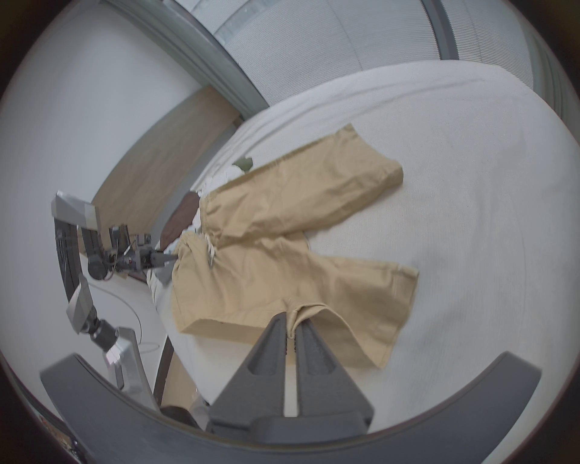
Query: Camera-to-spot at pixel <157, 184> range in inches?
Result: about 29.6in
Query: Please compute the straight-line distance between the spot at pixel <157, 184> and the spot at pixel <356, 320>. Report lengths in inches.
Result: about 44.5in
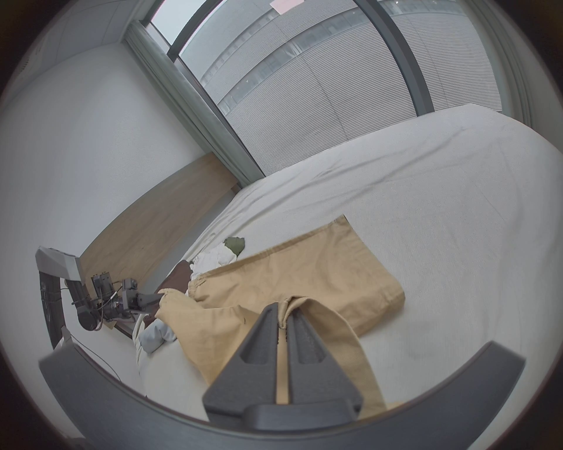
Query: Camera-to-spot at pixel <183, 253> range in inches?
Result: about 36.1in
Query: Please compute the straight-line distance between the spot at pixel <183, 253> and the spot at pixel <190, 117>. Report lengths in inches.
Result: about 44.1in
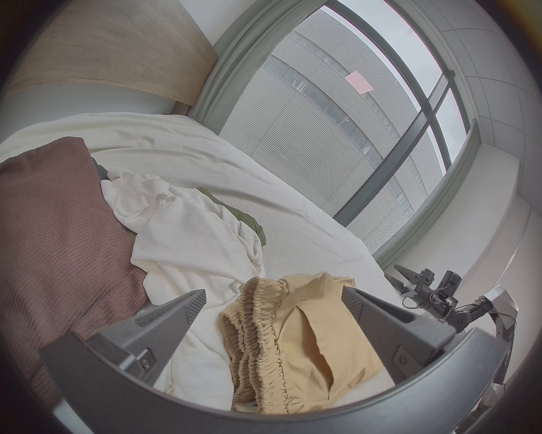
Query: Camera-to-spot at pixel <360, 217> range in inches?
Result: about 51.4in
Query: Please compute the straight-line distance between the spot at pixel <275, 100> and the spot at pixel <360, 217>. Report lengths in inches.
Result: about 50.1in
